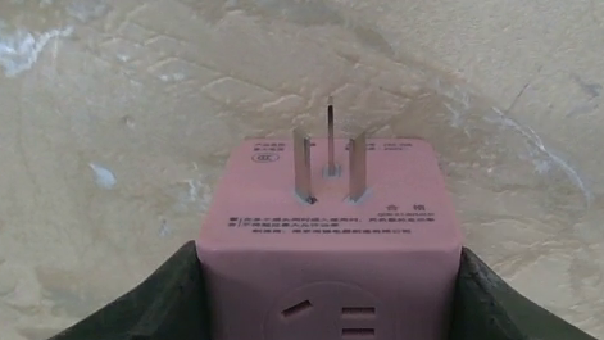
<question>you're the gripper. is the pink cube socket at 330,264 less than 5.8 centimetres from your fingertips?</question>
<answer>yes</answer>
